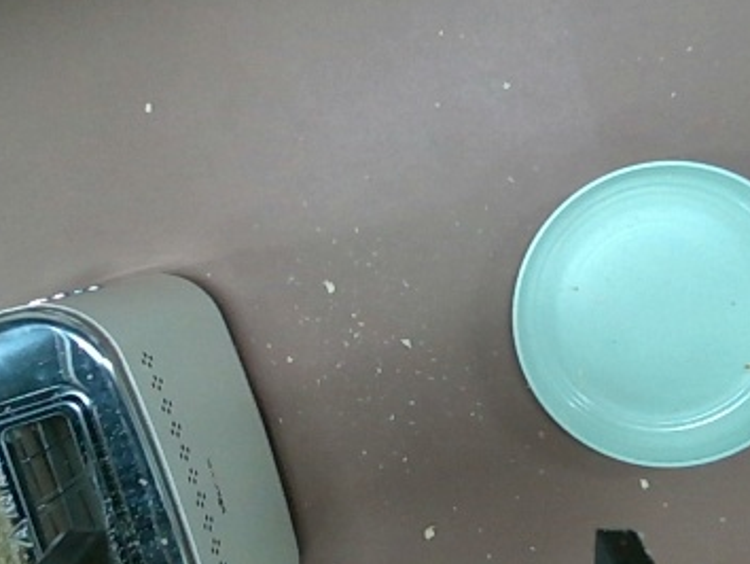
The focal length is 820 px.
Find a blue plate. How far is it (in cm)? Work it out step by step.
Pixel: (670, 300)
Opposite edges: (670, 162), (670, 465)
Apparent span = 465 − 162 = 303 px
Actual span ≈ 19.8 cm
Depth = focal length × actual span / apparent span = 820 × 19.8 / 303 = 53.6 cm
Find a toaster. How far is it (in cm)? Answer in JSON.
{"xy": [100, 401], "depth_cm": 39.5}
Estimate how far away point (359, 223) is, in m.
0.562
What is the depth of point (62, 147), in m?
0.578
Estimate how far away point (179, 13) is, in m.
0.565
